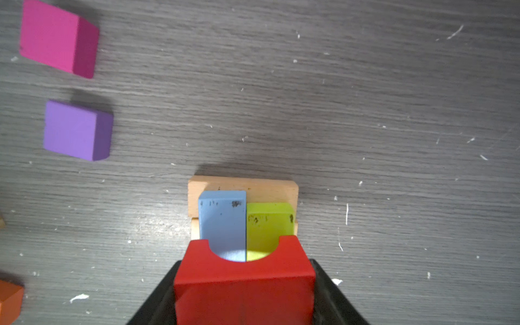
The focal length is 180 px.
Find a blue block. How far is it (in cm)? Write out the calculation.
Pixel: (221, 204)
Opposite edges: (199, 226), (245, 226)
Apparent span = 245 - 199 = 46 px
Actual span: about 2.8 cm
Depth = focal length * actual span / apparent span = 180 * 2.8 / 46 = 11.0 cm
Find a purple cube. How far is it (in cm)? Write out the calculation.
Pixel: (78, 127)
Opposite edges: (72, 156), (82, 107)
Apparent span = sqrt((82 - 72)^2 + (156 - 107)^2) = 50 px
Actual span: about 3.0 cm
Depth = focal length * actual span / apparent span = 180 * 3.0 / 50 = 10.8 cm
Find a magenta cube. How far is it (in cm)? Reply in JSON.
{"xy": [58, 36], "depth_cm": 10.4}
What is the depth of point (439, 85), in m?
0.128
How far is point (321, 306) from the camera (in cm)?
7.3
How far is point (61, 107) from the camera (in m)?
0.110
